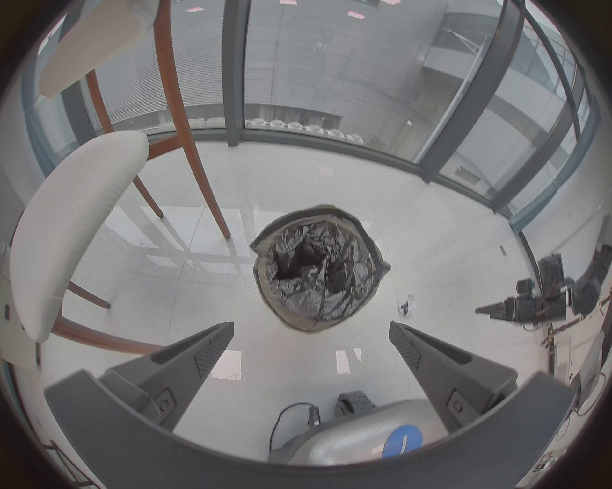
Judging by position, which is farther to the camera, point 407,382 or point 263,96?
point 263,96

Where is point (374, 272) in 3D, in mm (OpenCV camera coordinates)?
(143, 59, 327)

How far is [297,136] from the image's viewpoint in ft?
3.21

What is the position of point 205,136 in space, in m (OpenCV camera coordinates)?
(-0.675, -0.730, 0.894)

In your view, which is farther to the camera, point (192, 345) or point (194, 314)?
point (194, 314)

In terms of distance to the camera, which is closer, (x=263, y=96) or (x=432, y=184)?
(x=263, y=96)

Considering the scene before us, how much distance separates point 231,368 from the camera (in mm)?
385

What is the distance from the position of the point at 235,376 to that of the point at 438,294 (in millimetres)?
868

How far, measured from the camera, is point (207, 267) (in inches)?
20.50

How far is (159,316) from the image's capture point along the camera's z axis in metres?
0.40

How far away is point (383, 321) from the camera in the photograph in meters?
0.53

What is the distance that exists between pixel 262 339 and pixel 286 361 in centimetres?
9.7

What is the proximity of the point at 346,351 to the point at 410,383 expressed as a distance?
0.30 m

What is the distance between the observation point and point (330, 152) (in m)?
1.03

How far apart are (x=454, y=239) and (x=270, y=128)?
4.663 feet

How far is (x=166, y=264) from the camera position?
0.49 m

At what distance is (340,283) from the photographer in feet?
1.13

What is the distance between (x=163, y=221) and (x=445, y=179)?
205.7cm

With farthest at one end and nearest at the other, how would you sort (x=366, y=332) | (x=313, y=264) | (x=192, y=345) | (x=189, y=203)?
(x=189, y=203) > (x=366, y=332) > (x=313, y=264) > (x=192, y=345)

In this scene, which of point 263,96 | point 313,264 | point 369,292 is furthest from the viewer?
point 263,96

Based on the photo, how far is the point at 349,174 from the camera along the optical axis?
93.2cm

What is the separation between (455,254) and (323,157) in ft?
3.36

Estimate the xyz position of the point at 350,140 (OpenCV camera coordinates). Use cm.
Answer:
(31.8, -74.2, 104.3)
